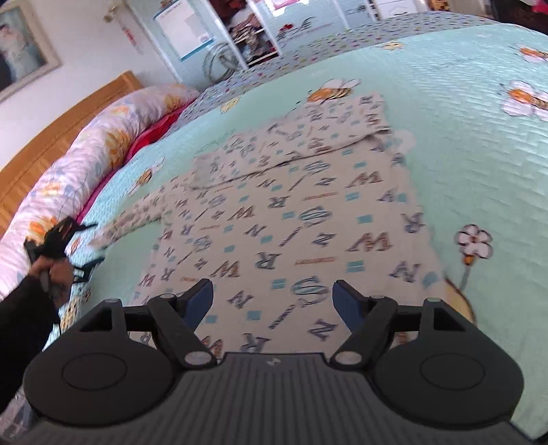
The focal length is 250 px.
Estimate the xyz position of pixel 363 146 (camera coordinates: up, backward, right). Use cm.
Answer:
(9.3, -28.7, 10.6)

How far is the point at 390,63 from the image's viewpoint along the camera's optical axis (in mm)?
471

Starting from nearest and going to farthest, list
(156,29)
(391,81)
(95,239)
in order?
(391,81)
(95,239)
(156,29)

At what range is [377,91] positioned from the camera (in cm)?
38.4

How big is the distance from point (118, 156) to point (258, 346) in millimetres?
1127

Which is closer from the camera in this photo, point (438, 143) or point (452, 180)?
point (452, 180)

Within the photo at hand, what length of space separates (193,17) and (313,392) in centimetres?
275.1

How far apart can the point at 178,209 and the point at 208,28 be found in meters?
2.38

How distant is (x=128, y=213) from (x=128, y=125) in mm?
733

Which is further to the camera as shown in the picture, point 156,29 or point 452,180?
point 156,29

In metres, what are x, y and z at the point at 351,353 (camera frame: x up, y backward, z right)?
(-0.034, -0.058, 0.020)

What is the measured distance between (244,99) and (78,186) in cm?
69.6

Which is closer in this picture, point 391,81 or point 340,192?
point 340,192

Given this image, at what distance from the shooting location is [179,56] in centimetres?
206.4

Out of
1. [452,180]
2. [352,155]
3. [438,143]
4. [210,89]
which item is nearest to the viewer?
[452,180]

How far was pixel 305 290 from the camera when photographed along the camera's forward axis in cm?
19.2

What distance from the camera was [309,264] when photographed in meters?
0.21

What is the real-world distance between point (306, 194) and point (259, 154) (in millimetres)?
156

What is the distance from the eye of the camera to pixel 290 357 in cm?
5.7

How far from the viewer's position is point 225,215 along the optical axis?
12.73 inches

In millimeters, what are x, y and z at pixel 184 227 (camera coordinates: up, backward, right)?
(-5, -360, -135)

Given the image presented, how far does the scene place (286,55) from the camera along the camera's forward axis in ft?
3.79

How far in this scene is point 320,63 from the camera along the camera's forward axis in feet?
2.39
